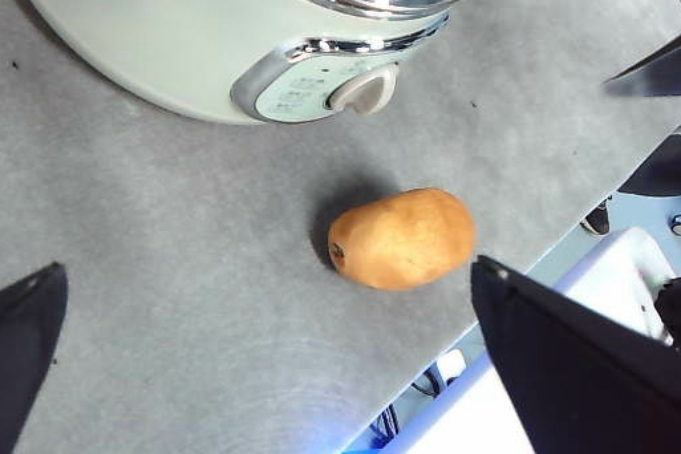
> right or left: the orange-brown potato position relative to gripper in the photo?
Right.
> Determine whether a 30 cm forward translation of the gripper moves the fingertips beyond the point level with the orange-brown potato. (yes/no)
Yes.
